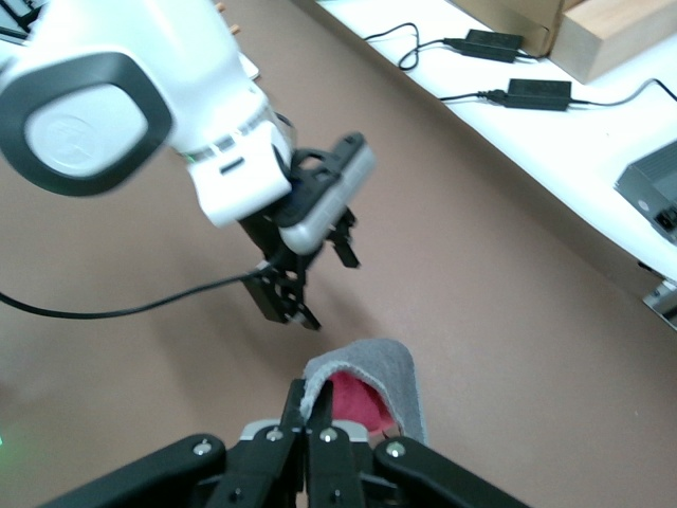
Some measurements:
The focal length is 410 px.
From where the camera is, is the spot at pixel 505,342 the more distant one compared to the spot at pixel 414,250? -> no
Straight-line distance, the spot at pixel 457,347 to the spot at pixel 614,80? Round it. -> 58 cm
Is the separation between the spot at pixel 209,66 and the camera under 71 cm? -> yes
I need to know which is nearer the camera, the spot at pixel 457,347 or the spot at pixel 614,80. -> the spot at pixel 457,347
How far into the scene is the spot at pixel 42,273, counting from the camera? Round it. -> 76 cm
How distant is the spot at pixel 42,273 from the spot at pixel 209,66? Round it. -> 68 cm
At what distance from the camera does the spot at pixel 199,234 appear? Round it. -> 74 cm
